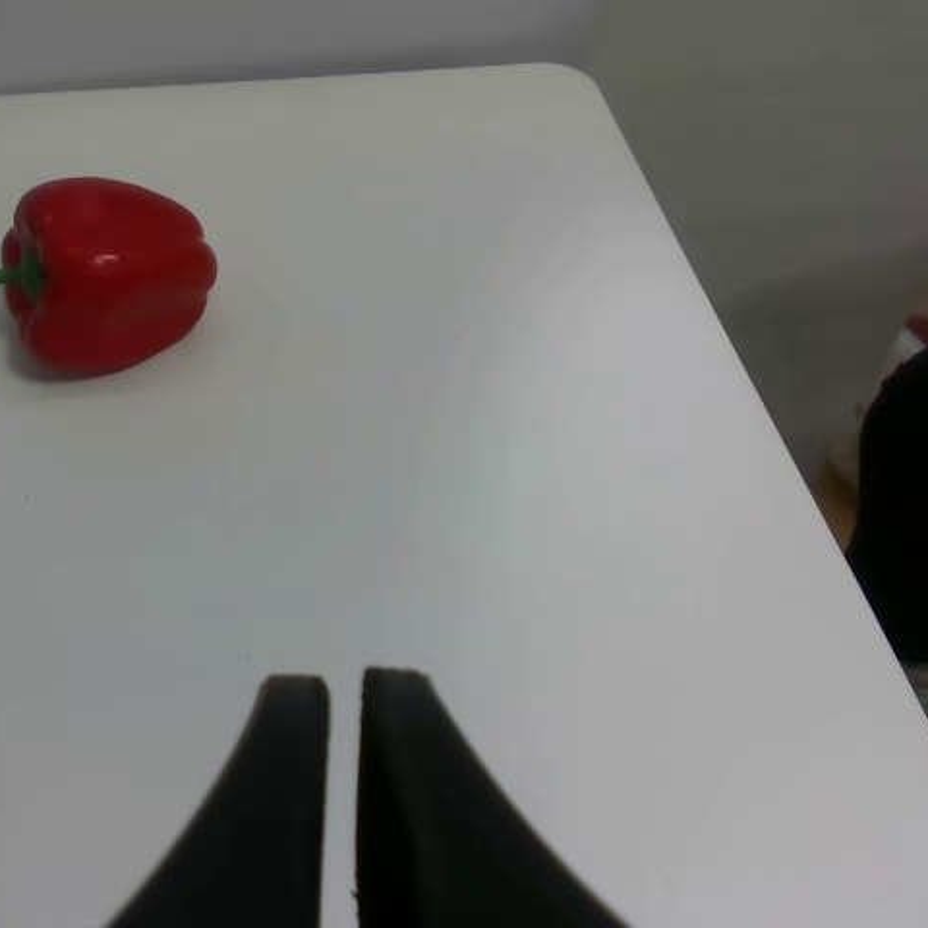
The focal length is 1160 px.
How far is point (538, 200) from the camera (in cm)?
61.7
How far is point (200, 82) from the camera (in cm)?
67.1
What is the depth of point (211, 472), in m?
0.493
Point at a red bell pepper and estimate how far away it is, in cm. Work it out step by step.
Location: (107, 271)
Endpoints: (2, 244), (200, 315)
Apparent span = sqrt((200 - 2)^2 + (315 - 244)^2) = 210 px
Actual span: about 9.1 cm
Depth = focal length * actual span / apparent span = 1160 * 9.1 / 210 = 50.3 cm
